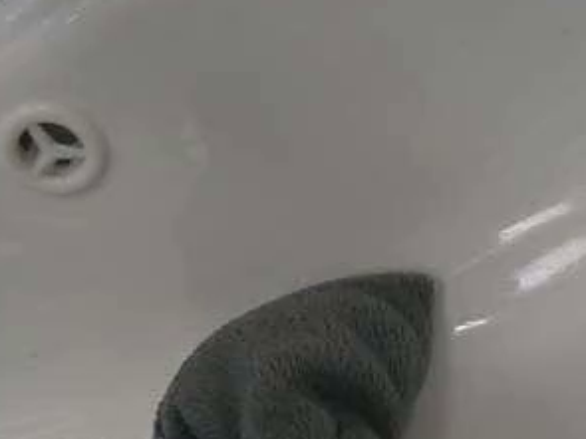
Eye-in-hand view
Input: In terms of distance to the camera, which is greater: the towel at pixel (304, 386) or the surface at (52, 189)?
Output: The surface at (52, 189)
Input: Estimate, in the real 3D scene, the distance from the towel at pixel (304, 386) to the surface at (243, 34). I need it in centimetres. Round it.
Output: 8 cm
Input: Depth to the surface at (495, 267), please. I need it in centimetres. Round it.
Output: 21 cm
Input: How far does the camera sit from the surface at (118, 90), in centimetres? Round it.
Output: 20 cm
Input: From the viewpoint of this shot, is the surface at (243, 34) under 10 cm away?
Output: No
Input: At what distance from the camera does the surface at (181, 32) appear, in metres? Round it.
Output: 0.19 m
